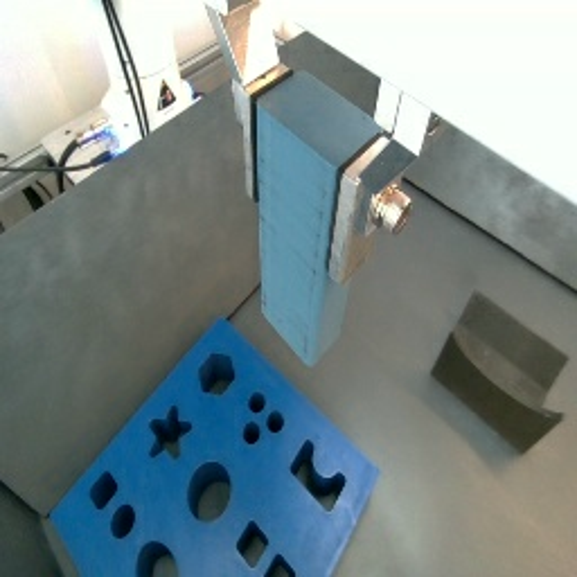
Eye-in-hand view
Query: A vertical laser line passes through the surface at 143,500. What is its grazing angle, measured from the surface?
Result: 89 degrees
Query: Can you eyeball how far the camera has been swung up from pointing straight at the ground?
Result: 39 degrees
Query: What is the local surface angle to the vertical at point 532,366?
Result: 50 degrees
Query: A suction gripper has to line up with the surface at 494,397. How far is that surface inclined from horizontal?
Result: 88 degrees
